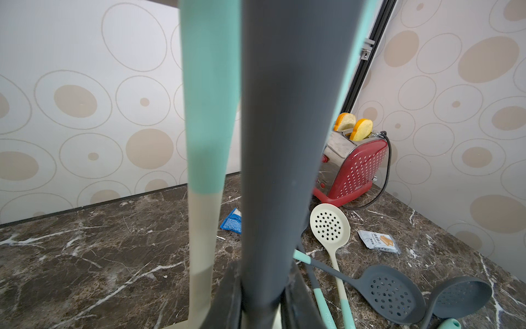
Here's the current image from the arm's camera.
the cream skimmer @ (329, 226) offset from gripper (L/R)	right by 17.5 cm
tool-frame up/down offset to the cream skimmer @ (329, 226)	down by 25.9 cm
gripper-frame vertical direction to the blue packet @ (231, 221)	down
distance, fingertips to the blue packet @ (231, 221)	34.8 cm
